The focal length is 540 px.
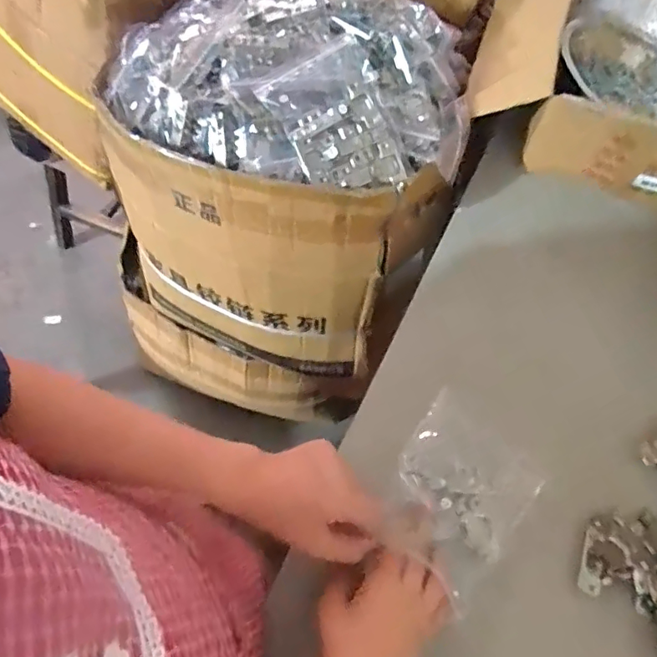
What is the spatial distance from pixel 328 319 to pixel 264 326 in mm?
109

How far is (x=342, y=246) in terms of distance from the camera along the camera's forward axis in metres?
0.716

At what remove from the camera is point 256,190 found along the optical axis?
0.639 metres

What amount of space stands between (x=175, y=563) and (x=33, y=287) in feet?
4.685

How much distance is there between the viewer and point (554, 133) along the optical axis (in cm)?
68.5

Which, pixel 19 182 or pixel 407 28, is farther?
pixel 19 182

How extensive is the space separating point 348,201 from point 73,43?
577 mm

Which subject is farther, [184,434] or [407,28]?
[407,28]

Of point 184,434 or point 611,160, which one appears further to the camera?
point 611,160

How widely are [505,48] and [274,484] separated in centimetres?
65.8

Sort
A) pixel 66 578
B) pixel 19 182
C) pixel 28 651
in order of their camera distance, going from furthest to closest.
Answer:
1. pixel 19 182
2. pixel 66 578
3. pixel 28 651

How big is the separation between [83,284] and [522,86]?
127.4 centimetres

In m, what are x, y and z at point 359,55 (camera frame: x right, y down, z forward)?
(0.037, -0.325, 0.648)

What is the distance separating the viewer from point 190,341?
1093 millimetres

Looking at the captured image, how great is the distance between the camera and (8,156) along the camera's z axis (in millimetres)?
1729

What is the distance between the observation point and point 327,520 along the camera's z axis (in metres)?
0.442

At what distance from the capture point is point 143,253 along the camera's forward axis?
0.921 m

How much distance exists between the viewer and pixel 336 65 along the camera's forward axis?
2.112 ft

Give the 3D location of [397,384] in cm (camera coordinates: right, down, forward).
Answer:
(7.4, 6.1, 58.7)

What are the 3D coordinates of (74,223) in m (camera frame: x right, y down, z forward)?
(-0.692, -0.286, 1.483)

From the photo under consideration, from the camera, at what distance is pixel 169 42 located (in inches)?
27.62

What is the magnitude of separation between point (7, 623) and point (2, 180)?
6.215 feet

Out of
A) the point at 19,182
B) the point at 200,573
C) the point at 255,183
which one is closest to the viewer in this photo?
the point at 200,573
